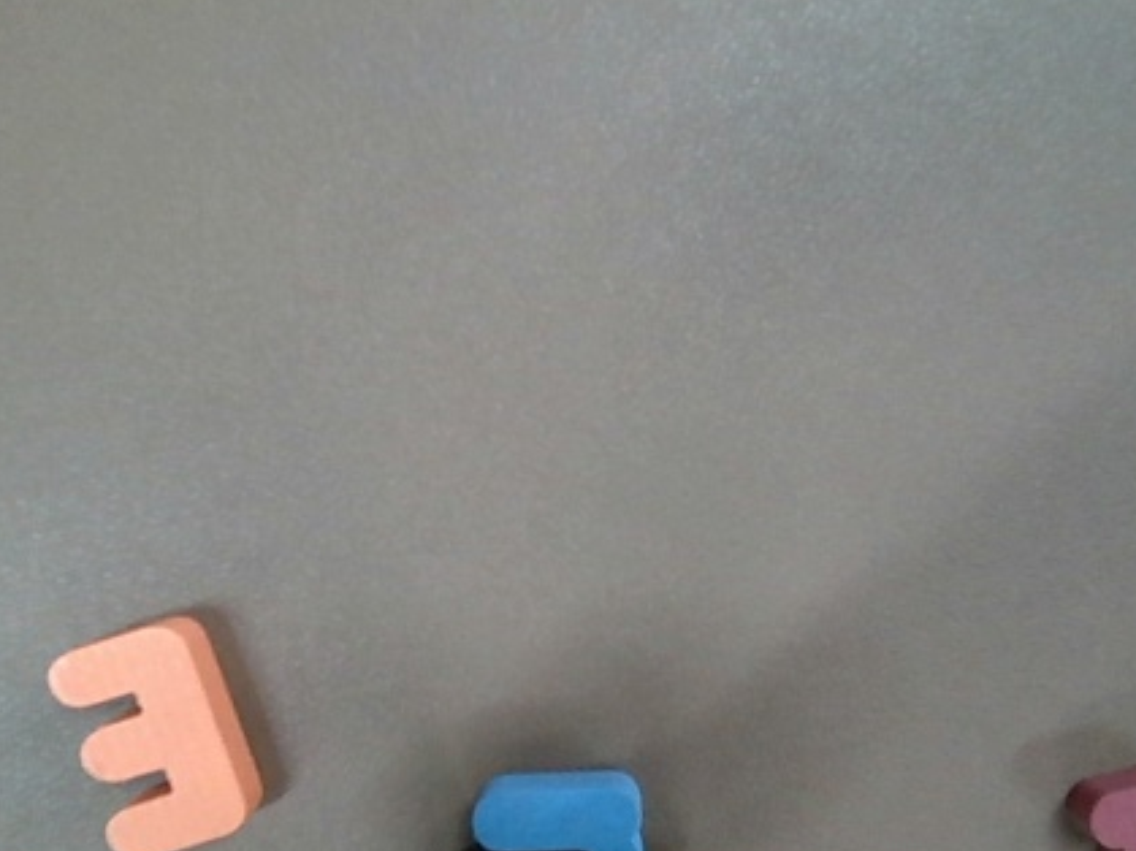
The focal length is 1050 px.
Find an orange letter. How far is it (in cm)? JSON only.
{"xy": [180, 735], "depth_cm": 14.5}
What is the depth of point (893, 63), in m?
0.145
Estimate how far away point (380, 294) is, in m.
0.147
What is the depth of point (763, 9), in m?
0.144
